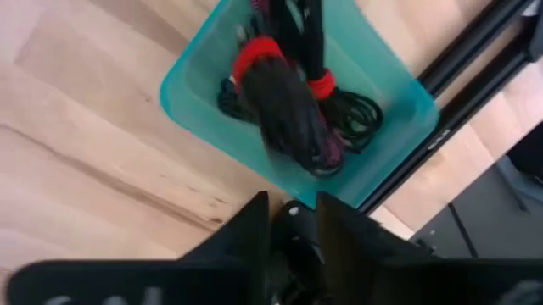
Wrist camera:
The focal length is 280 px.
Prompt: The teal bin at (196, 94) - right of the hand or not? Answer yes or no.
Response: No

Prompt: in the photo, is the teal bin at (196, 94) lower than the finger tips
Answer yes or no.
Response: No.

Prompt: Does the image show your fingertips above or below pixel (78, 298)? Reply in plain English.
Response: In the image, the fingertips are above pixel (78, 298).

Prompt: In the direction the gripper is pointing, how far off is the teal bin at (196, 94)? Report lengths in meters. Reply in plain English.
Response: In the gripper's forward direction, the gap from the tips to the teal bin at (196, 94) measures 0.139 meters.

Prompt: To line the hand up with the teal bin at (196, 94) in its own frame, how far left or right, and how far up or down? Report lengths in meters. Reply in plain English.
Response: Aligning the claw with the teal bin at (196, 94) in the end effector's frame takes 0.073 meters to the left and 0.021 meters up.

